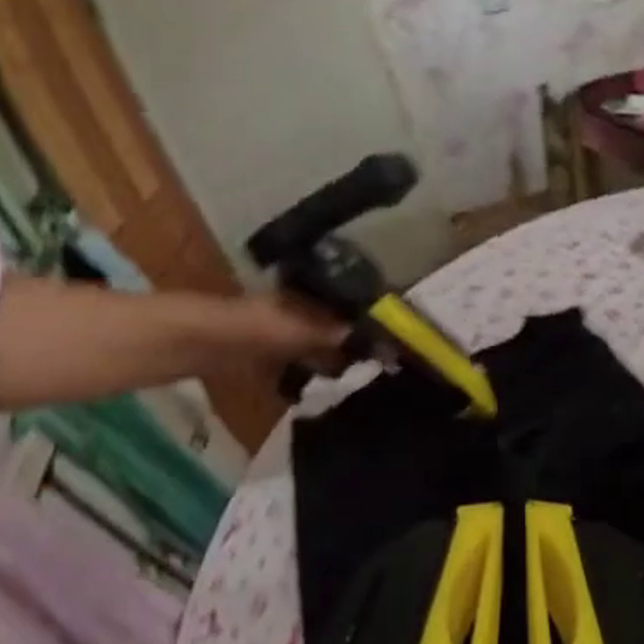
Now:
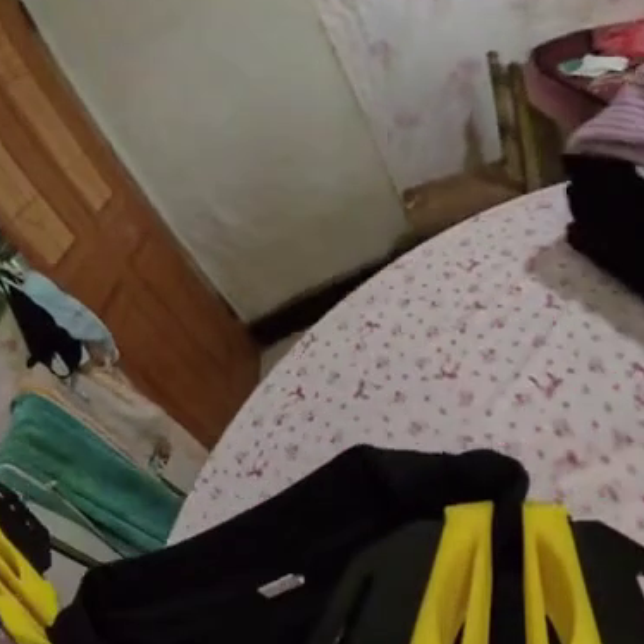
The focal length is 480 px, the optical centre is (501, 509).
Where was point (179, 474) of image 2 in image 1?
[215, 462]
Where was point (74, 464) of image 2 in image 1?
[113, 423]
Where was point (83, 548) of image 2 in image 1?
[116, 519]
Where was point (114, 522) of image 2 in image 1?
[150, 494]
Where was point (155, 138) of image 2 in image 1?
[208, 141]
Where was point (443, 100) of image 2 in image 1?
[491, 130]
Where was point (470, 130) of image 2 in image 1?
[515, 161]
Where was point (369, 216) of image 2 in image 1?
[412, 238]
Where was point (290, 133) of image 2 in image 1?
[342, 149]
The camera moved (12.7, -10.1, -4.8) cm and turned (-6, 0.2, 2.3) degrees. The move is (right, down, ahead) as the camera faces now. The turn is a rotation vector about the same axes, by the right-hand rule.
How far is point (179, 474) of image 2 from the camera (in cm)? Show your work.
Match in image 1: (215, 462)
Lens distortion: too large to triangulate
Depth by eye: about 113.5 cm
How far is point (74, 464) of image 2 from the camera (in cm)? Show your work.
Match in image 1: (113, 423)
Lens distortion: too large to triangulate
Depth by eye: about 74.0 cm
